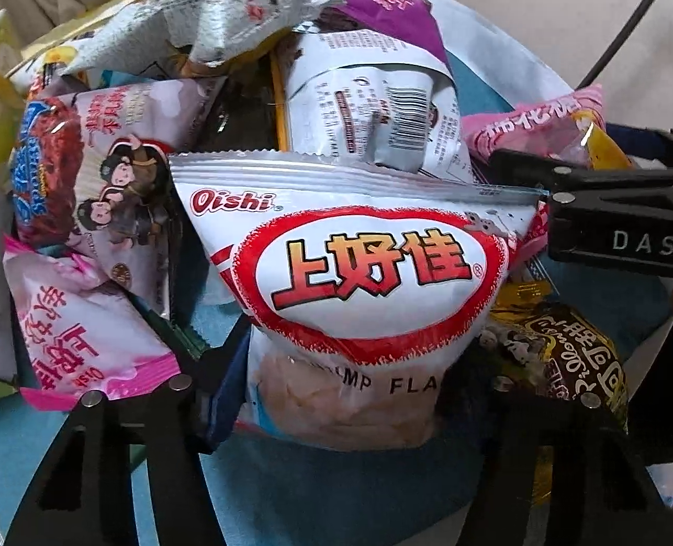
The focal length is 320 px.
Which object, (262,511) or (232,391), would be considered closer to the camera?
(232,391)

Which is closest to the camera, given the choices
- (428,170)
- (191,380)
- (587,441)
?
(587,441)

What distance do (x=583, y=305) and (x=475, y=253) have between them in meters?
0.127

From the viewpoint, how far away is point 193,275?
14.2 cm

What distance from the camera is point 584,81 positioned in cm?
31.1

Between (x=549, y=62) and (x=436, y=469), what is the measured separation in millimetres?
766

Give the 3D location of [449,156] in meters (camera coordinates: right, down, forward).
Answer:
(0.041, -0.041, 0.106)

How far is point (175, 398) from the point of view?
70mm

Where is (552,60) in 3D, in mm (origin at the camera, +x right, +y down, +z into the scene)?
(467, -442, 462)

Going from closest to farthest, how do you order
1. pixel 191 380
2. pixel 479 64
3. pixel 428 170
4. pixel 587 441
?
pixel 587 441
pixel 191 380
pixel 428 170
pixel 479 64

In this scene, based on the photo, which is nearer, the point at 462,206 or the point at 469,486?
the point at 462,206

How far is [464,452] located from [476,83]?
0.235 metres

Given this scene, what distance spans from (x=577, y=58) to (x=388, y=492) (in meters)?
0.757

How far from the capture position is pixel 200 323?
136 millimetres

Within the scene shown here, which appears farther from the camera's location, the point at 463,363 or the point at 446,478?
the point at 446,478

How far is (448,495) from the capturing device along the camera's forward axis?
11.2cm

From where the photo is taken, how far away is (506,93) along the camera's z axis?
6.63 inches

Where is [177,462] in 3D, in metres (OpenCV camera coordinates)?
(-0.032, 0.040, 0.052)

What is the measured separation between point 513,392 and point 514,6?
81.5cm

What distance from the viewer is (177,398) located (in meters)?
0.070

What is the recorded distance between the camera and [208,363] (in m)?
0.085

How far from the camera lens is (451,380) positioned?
0.271 ft
